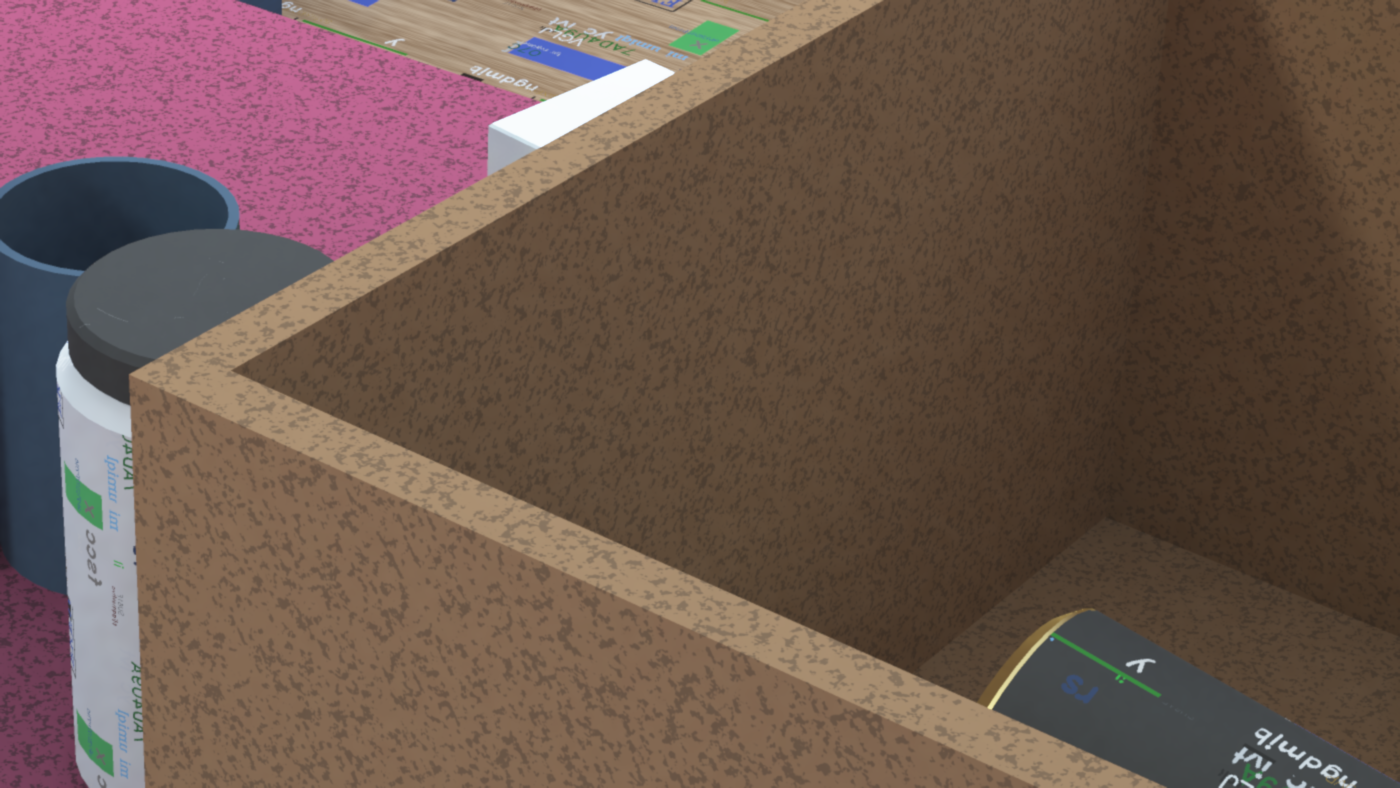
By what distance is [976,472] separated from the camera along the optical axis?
99.9cm

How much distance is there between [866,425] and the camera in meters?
0.936

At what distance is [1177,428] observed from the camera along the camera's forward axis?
105.3cm

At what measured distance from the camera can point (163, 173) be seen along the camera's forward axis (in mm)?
1034

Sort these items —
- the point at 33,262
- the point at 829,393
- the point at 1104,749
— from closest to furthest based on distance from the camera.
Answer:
the point at 1104,749, the point at 829,393, the point at 33,262

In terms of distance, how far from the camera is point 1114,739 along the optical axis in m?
0.819

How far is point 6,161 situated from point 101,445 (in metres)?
0.393

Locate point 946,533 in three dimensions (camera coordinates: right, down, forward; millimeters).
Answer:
(67, 38, 997)

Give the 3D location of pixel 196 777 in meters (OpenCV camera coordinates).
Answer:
(-0.102, 0.078, 0.743)

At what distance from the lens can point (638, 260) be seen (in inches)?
32.18

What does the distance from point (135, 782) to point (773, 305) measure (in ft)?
0.679

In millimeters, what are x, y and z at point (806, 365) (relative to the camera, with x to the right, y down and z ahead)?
(26, -7, 899)

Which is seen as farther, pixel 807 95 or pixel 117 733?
pixel 117 733

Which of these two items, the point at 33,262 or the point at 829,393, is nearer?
the point at 829,393

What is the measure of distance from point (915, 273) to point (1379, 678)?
7.62 inches

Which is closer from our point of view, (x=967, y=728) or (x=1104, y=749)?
(x=967, y=728)

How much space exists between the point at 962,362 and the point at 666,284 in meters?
0.159

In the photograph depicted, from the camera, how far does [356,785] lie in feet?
2.339

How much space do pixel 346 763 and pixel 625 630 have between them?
89mm

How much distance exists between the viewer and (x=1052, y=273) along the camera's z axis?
0.996 meters

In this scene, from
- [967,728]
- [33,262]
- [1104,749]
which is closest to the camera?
[967,728]

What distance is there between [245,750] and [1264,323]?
1.286 ft

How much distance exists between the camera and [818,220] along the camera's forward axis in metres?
0.879
